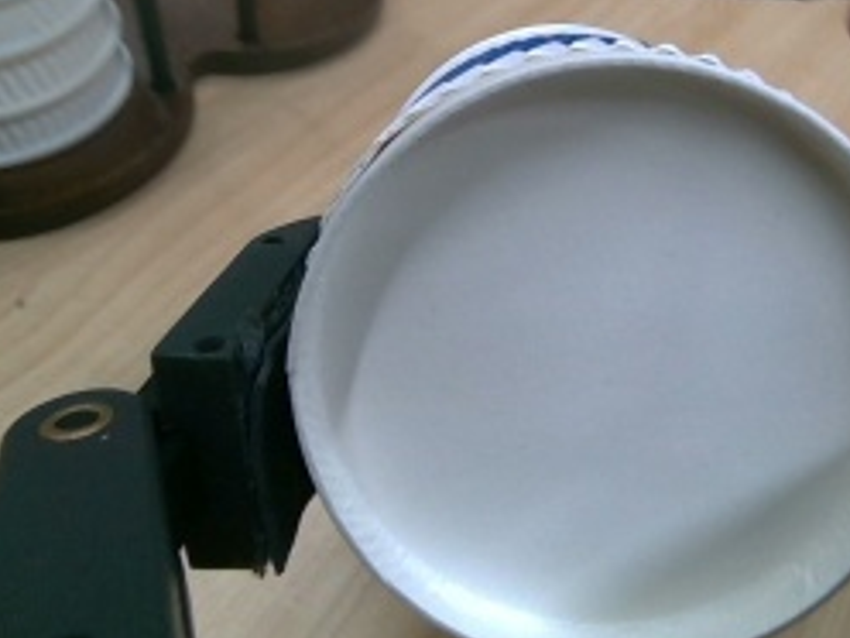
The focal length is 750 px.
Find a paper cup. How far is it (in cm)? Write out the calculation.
Pixel: (618, 358)
Edge pixels: (440, 623), (790, 98)
Apparent size = √((790 - 440)² + (623 - 98)²) = 631 px
Actual size ≈ 6.5 cm
Distance = focal length · actual size / apparent size = 750 · 6.5 / 631 = 7.7 cm
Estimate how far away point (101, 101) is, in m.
0.224
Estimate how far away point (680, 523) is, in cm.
8.2
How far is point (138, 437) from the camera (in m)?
0.068
